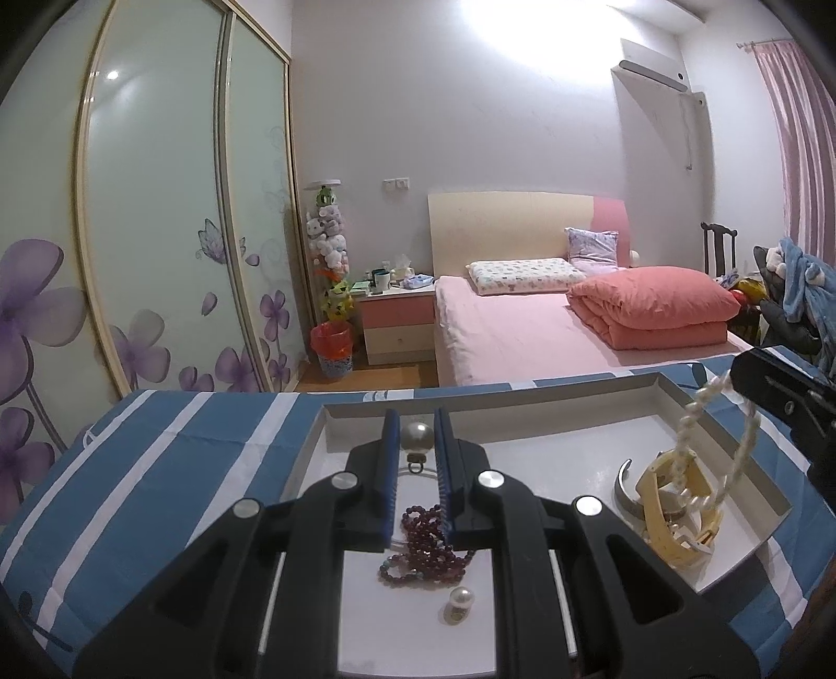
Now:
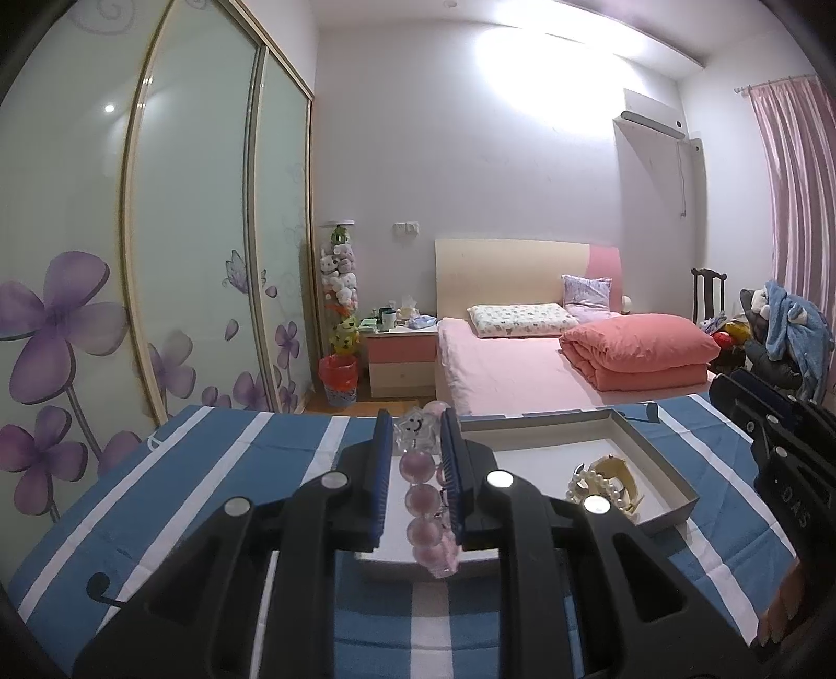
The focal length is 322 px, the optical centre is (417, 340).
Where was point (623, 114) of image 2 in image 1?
[622, 63]
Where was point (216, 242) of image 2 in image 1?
[186, 212]
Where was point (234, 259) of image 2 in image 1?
[208, 229]
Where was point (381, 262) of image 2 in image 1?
[371, 222]
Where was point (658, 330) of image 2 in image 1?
[675, 284]
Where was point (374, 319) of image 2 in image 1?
[367, 282]
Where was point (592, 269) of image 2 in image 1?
[597, 221]
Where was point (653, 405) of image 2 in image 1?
[699, 366]
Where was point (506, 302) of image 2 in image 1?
[507, 257]
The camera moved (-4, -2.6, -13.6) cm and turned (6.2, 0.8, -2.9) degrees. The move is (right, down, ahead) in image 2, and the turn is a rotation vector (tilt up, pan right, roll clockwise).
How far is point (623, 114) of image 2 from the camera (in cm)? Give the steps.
Match in image 1: (622, 63)
Lens distortion: too large to triangulate
Estimated depth ≈ 170.8 cm
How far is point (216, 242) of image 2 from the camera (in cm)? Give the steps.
Match in image 1: (186, 212)
Lens distortion: too large to triangulate
Estimated depth ≈ 107.6 cm
